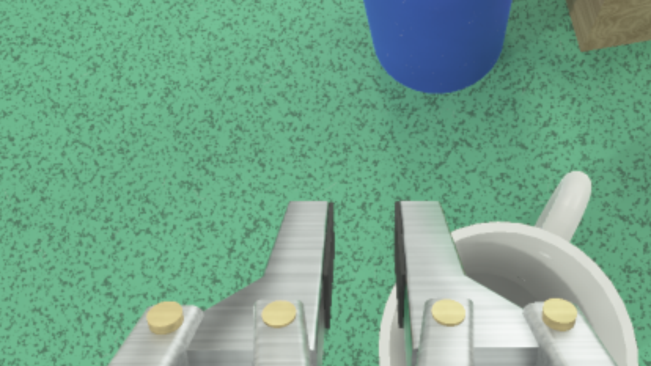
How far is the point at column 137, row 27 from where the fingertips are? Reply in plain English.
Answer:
I'd put it at 291 mm.
